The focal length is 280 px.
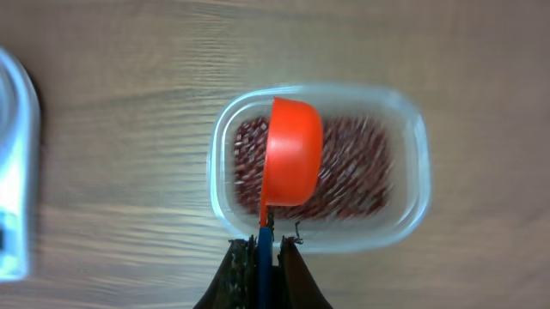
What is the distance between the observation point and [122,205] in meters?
0.269

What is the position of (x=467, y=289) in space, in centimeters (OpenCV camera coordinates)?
(18.5, 13.0, 26.3)

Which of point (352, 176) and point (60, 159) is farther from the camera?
point (60, 159)

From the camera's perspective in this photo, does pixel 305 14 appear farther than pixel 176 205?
Yes

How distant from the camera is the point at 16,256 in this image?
248 millimetres

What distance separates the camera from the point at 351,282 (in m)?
0.262

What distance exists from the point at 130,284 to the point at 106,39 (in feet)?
0.812

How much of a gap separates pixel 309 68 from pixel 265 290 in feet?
0.831

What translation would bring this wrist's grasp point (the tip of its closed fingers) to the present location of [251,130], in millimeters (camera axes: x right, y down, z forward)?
(-18, -55, 142)

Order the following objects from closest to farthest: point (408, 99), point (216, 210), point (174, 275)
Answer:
point (216, 210)
point (174, 275)
point (408, 99)

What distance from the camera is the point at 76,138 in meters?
0.276

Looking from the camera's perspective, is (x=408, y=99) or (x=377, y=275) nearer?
(x=377, y=275)

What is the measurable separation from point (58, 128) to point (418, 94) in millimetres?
366

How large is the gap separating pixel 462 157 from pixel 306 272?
10.89 inches

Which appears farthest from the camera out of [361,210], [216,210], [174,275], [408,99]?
[408,99]

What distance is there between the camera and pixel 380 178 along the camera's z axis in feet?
0.784

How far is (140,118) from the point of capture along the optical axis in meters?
0.279

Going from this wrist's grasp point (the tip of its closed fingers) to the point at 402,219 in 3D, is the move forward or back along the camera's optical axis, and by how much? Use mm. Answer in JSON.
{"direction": "forward", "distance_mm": 108}

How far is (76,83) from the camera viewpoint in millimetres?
283

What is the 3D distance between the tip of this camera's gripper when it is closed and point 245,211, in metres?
0.142

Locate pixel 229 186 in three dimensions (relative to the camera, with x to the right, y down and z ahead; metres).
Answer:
(-0.034, 0.025, 0.214)

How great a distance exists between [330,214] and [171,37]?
23.9 cm

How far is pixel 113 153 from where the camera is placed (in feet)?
0.903

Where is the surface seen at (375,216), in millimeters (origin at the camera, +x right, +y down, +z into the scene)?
(86, 54, 235)

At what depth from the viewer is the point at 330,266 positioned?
0.866ft

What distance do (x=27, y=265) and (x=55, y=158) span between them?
0.331ft

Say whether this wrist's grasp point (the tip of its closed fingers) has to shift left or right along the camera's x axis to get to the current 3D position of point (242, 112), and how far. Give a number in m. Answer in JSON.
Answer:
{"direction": "left", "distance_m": 0.023}
